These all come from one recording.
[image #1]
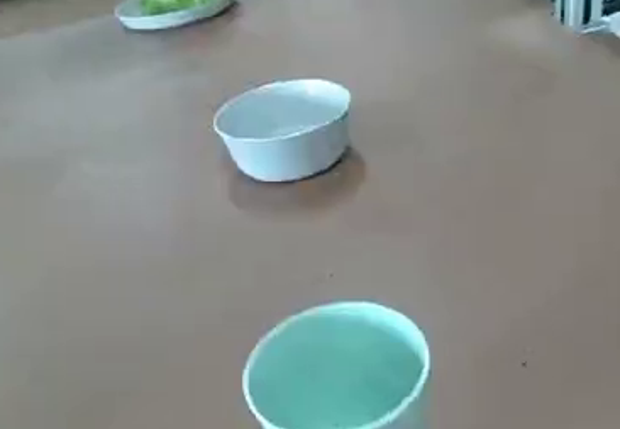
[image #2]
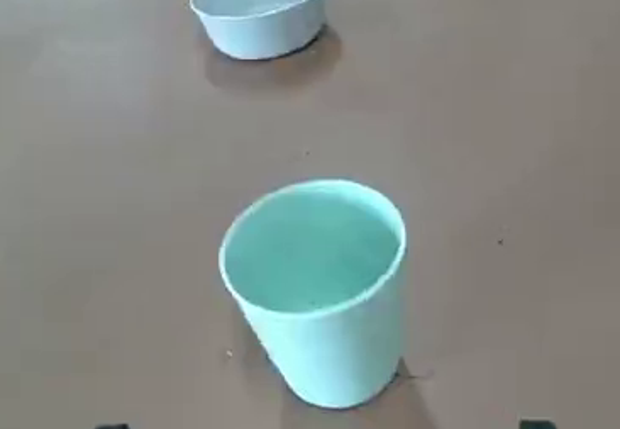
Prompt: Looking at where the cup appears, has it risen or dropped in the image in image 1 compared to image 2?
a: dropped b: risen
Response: a

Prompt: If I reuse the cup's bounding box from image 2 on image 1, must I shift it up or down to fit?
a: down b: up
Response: a

